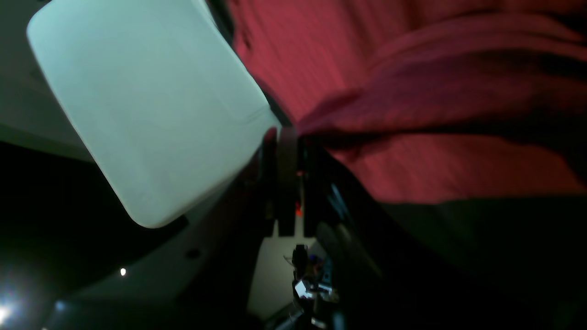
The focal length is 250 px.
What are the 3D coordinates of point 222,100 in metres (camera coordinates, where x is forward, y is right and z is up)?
(0.671, -0.191, 0.174)

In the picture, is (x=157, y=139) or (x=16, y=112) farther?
(x=16, y=112)

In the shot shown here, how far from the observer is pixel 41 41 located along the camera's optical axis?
706 millimetres

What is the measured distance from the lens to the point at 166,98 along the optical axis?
66.9 cm

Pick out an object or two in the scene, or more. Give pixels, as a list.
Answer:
- T-shirt [413,92]

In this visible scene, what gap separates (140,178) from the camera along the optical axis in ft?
2.09

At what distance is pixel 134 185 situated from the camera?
63.2 centimetres

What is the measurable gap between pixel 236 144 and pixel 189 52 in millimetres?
291

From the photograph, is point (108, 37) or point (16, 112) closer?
point (108, 37)

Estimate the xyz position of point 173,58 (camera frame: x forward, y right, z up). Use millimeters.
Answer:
(685, -330, 292)

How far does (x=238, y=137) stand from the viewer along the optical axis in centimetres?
65.9

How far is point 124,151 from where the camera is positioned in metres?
0.65

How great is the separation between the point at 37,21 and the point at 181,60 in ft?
1.53

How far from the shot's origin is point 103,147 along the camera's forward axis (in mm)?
650

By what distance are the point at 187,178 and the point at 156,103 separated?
0.22 meters

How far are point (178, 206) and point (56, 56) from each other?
0.56m

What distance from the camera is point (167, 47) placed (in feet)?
2.26
